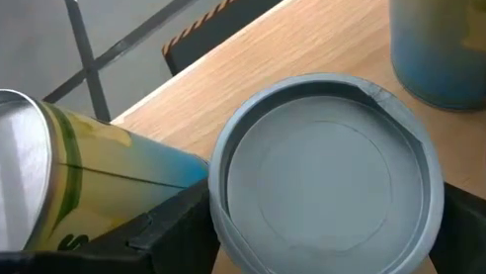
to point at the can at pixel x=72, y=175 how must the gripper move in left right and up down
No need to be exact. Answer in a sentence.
The in-plane displacement between the gripper axis and the can at pixel x=72, y=175 amounts to 0.07 m to the left and 0.01 m up.

